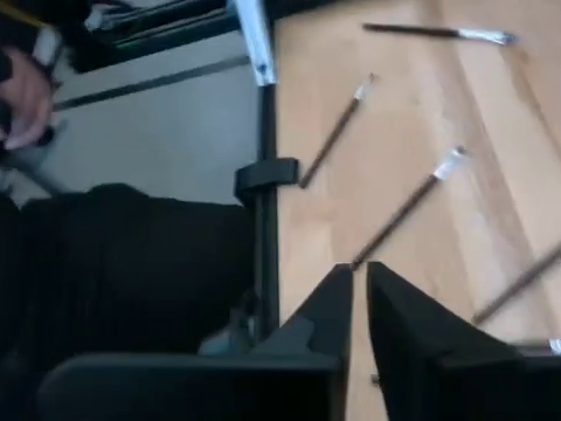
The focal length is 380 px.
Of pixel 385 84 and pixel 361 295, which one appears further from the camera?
pixel 385 84

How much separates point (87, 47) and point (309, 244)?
1.450 ft

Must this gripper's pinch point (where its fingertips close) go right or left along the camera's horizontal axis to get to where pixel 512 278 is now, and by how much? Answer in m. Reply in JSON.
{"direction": "right", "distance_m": 0.138}

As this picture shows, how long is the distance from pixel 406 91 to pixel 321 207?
14.1 centimetres

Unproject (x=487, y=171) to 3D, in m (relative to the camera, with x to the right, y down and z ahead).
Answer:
(0.165, -0.031, 0.284)

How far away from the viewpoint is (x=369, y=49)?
388 mm

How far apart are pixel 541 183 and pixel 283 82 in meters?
0.267

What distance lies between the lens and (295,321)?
0.226 feet

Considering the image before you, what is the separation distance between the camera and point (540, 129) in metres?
0.285

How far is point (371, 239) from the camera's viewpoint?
0.291m

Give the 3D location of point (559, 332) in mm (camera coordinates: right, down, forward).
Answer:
(177, 78, 220)

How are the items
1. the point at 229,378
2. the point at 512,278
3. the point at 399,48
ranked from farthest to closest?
1. the point at 399,48
2. the point at 512,278
3. the point at 229,378

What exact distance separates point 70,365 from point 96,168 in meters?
1.813

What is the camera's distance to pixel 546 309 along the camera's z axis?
22.8cm

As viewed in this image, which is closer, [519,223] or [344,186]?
[519,223]

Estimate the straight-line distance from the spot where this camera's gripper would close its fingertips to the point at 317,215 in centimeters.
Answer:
21.0

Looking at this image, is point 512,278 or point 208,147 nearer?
point 512,278

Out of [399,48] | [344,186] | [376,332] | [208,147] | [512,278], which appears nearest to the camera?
[376,332]

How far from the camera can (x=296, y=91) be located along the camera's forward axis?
39.3cm

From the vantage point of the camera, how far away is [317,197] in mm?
325

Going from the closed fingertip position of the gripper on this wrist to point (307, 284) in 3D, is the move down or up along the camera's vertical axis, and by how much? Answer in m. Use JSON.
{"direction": "down", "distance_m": 0.039}

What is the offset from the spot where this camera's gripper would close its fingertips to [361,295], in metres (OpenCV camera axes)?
(0.039, 0.044, 0.166)

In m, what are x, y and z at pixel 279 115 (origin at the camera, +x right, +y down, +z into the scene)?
(0.000, -0.097, 0.385)

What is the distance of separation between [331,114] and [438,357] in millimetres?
331

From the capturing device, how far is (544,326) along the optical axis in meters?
0.224

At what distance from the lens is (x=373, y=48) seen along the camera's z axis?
1.270 feet
